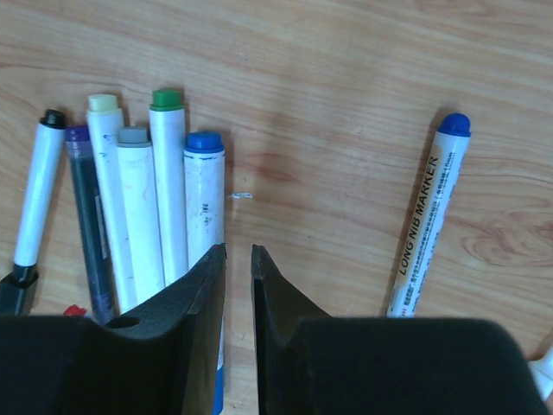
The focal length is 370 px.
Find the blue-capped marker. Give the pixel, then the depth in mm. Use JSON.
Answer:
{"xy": [204, 198], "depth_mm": 146}

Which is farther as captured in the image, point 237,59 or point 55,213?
point 55,213

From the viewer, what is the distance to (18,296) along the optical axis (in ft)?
0.532

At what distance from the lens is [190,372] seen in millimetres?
69

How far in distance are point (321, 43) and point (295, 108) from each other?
0.081 feet

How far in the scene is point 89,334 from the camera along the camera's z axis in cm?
3.5

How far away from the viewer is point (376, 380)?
3.1 cm

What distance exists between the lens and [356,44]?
5.36 inches

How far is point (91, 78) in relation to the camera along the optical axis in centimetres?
13.8

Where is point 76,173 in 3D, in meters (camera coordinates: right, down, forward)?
(-0.081, -0.014, 0.145)

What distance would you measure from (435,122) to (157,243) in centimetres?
12.4

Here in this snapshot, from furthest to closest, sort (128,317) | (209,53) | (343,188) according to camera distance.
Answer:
(343,188) → (209,53) → (128,317)

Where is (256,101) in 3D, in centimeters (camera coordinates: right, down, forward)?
(-0.8, -4.1, 14.3)

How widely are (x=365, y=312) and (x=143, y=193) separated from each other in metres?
0.116

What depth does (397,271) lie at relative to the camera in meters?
0.166

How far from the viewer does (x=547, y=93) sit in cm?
14.4

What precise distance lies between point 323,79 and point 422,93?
0.038 m

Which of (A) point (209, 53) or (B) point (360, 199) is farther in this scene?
(B) point (360, 199)
